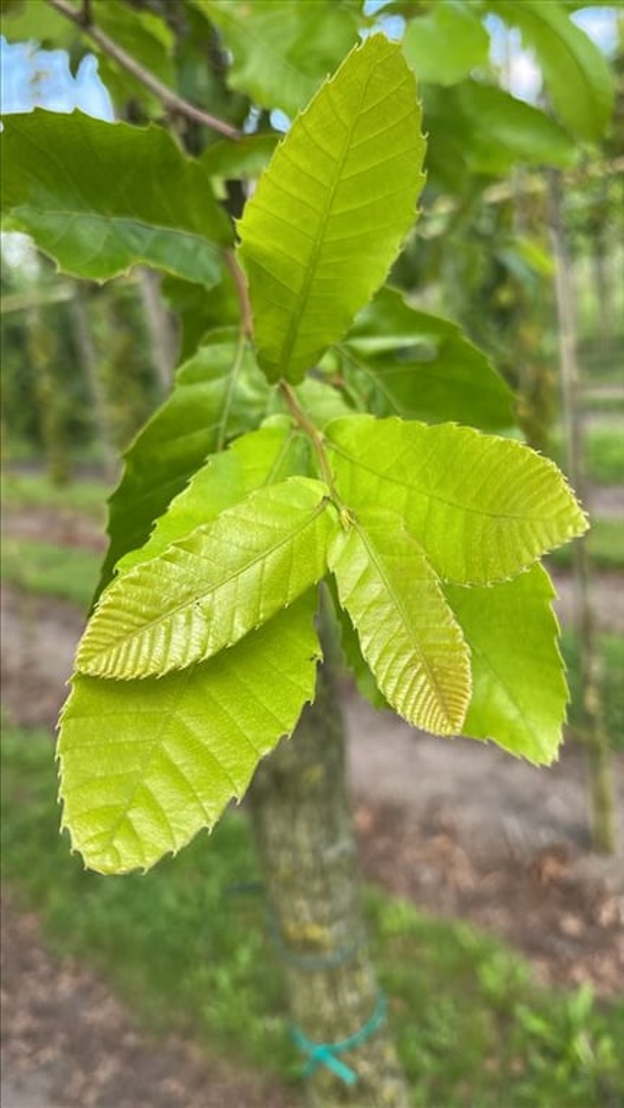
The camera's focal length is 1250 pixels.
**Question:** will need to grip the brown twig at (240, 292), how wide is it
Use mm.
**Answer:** approx. 4 mm

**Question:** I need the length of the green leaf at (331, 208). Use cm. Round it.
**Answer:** approx. 11 cm

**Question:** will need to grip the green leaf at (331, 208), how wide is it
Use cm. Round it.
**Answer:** approx. 5 cm

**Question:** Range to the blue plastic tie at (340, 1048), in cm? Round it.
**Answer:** approx. 87 cm

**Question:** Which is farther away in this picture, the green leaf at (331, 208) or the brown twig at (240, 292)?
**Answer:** the brown twig

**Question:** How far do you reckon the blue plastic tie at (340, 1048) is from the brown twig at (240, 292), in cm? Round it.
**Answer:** approx. 58 cm

